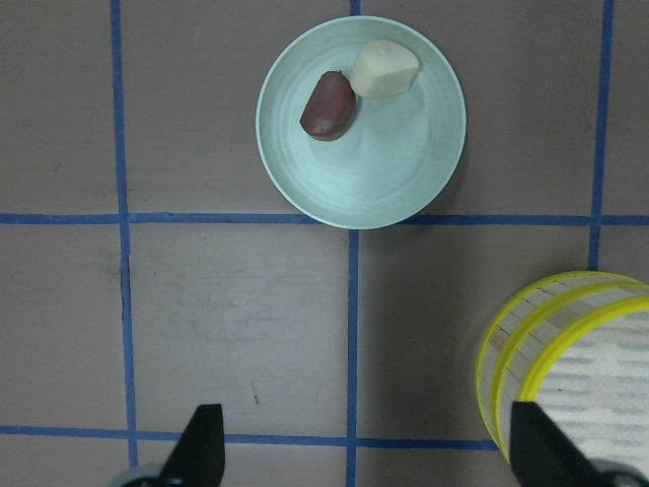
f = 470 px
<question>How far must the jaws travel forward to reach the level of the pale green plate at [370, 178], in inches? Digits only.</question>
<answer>12.7</answer>
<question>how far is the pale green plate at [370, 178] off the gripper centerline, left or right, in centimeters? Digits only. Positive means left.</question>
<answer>-3.1</answer>
